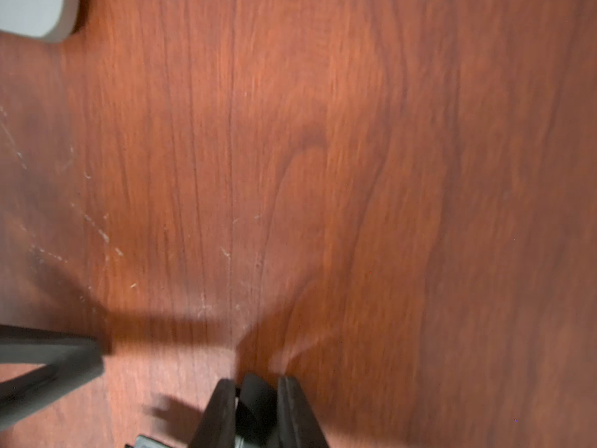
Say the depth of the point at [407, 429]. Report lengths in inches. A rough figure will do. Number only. 4
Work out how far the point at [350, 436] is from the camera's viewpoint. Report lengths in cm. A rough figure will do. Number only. 10
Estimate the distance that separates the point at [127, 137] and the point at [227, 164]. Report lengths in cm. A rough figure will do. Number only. 4
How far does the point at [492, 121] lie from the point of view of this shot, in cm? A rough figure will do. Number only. 8
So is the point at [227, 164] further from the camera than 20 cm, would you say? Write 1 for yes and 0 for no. 0
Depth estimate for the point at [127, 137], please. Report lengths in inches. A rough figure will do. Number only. 3
